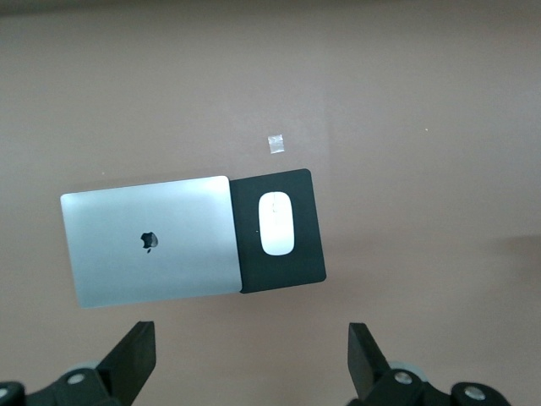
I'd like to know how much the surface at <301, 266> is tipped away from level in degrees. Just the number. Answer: 1
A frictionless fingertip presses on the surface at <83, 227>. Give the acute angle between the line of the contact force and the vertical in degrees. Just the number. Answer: 2
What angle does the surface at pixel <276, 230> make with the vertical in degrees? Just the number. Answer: 89
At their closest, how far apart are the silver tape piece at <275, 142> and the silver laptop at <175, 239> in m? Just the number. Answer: 0.089
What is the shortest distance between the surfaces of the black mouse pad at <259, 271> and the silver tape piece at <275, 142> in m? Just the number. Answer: 0.035
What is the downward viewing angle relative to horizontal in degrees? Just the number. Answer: 86
